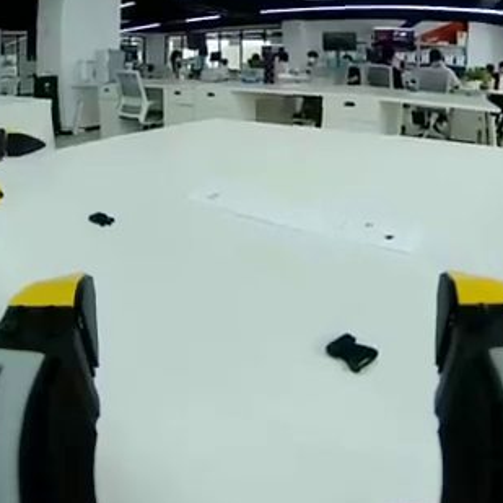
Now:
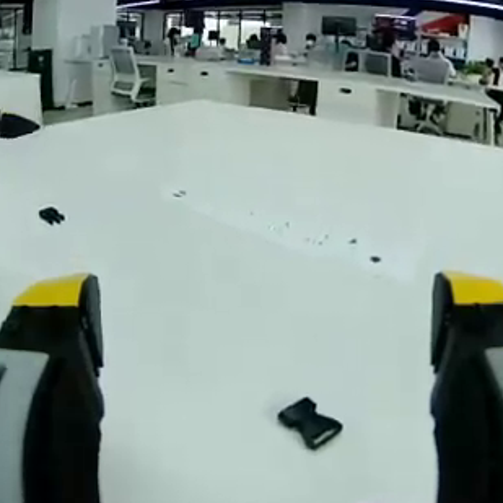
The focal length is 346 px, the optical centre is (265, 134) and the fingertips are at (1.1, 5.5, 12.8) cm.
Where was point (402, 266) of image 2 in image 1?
[413, 238]
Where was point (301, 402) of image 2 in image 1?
[342, 338]
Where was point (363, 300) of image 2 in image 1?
[381, 269]
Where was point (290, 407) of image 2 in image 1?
[333, 343]
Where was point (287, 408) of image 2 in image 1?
[331, 343]
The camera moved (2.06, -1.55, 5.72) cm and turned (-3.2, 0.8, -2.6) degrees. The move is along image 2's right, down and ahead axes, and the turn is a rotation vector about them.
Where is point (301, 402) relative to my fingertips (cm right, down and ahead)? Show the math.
Match in image 1: (342, 338)
Lens distortion: too large to triangulate
Depth ≈ 13.6 cm
Right of the camera ≈ 1.9 cm
Down from the camera ≈ 13.7 cm
Offset = (right, down, depth) − fingertips = (1.9, 13.7, 13.6) − (1.1, 5.5, 12.8) = (0.8, 8.2, 0.8) cm
Is that point where the fingertips would close? no
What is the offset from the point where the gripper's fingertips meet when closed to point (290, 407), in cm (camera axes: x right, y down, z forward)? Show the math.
Match in image 1: (333, 343)
Lens distortion: too large to triangulate
Depth ≈ 13.4 cm
Right of the camera ≈ 1.3 cm
Down from the camera ≈ 13.8 cm
Offset = (right, down, depth) − fingertips = (1.3, 13.8, 13.4) − (1.1, 5.5, 12.8) = (0.2, 8.3, 0.6) cm
Is that point where the fingertips would close? no
